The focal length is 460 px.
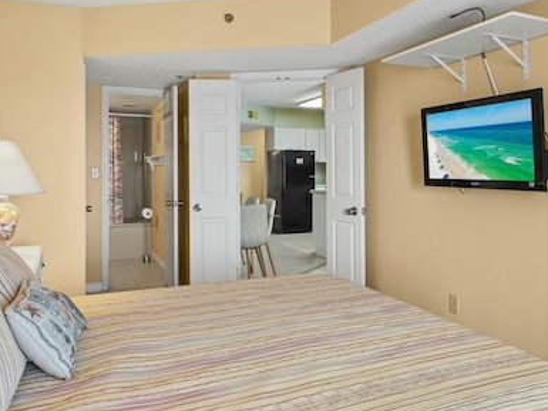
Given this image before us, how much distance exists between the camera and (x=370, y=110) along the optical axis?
388 cm

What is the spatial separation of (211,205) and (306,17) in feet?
5.87

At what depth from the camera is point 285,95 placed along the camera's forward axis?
6.77 m

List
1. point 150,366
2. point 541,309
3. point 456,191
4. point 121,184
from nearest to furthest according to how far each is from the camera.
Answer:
point 150,366 → point 541,309 → point 456,191 → point 121,184

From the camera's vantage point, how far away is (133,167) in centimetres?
816

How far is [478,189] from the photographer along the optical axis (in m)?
2.88

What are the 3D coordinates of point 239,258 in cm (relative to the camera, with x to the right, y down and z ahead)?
(-31, 47, 420)

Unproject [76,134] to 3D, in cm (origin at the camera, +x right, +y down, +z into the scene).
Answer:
(-146, -53, 335)

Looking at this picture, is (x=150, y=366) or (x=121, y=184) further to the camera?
(x=121, y=184)

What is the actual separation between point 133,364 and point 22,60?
267 centimetres

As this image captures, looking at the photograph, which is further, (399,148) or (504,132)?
(399,148)

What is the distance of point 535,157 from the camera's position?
87.9 inches

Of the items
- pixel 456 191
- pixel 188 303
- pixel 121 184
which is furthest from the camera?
pixel 121 184

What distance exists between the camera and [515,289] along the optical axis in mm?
2657

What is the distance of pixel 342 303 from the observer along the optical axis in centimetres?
209

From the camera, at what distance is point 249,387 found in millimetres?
1302

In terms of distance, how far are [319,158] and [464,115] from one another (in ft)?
20.9

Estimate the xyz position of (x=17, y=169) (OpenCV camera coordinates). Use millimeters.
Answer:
(-1401, -198, 2503)

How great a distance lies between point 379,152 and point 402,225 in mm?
641

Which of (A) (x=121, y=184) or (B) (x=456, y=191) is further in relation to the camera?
(A) (x=121, y=184)

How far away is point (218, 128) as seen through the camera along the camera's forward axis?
4060 mm

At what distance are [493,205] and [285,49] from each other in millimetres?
1791

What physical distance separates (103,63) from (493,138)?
114 inches
